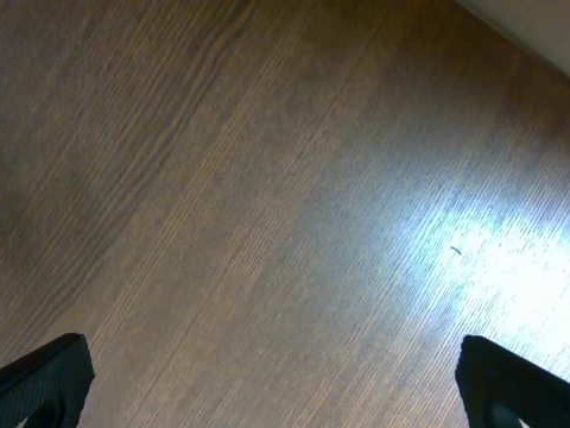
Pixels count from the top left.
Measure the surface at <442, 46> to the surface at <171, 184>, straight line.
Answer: 0.223 m or so.
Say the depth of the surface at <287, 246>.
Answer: Close to 0.283 m.
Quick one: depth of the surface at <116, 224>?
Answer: It's about 0.268 m away.
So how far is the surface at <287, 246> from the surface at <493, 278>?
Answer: They're about 0.162 m apart.
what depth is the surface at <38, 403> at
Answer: I'd estimate 0.074 m.
